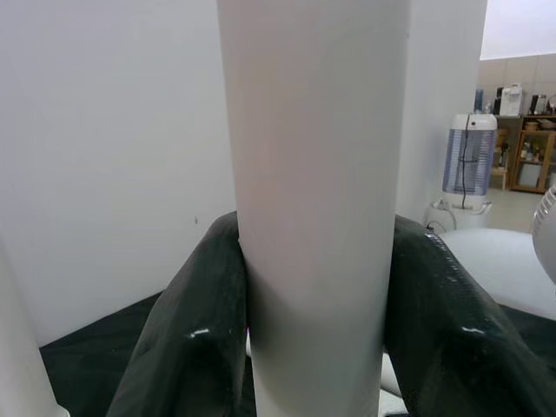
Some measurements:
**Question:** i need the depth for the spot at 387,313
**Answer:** About 7.4cm from the camera.

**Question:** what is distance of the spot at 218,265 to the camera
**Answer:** I'd say 6.5cm.

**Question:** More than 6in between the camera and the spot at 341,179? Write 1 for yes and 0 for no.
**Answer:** 0

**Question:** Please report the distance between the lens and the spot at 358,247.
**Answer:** Approximately 6.4cm.

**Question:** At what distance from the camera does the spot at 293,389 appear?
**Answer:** Roughly 7.6cm.

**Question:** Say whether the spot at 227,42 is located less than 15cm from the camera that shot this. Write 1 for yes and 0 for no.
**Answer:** 1

